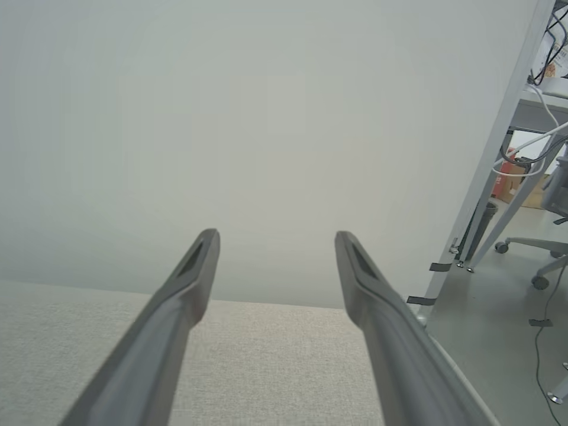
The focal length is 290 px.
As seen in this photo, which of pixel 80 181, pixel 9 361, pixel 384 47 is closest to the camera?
pixel 9 361

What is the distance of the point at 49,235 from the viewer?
0.574m

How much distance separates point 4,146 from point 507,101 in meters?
0.883

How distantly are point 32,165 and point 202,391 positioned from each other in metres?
0.531

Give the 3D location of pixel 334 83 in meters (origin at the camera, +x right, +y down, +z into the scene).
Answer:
(0.079, -0.204, 0.460)

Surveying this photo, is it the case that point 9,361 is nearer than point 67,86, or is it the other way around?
point 9,361

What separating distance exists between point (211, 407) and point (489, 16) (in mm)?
617

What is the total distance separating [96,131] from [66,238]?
247mm

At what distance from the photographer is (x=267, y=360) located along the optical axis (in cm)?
34.3

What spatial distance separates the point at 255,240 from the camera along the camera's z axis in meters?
0.570

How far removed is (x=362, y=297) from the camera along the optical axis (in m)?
0.082

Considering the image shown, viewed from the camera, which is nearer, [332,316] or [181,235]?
[332,316]

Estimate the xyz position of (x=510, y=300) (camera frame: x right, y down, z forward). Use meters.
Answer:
(0.938, 0.363, 1.241)

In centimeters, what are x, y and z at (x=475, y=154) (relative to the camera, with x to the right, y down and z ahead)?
(32.1, -9.8, 50.3)

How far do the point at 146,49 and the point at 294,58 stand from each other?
9.21 inches

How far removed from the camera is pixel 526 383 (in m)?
0.836

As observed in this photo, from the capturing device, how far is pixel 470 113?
0.477 m

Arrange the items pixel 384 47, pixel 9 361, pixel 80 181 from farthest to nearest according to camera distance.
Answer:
pixel 80 181 → pixel 384 47 → pixel 9 361

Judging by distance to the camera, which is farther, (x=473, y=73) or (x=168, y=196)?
(x=168, y=196)

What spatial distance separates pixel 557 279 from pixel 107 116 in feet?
6.346

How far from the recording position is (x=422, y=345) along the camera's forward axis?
0.066m

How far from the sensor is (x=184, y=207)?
54.5cm

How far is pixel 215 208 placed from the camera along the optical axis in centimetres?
54.4
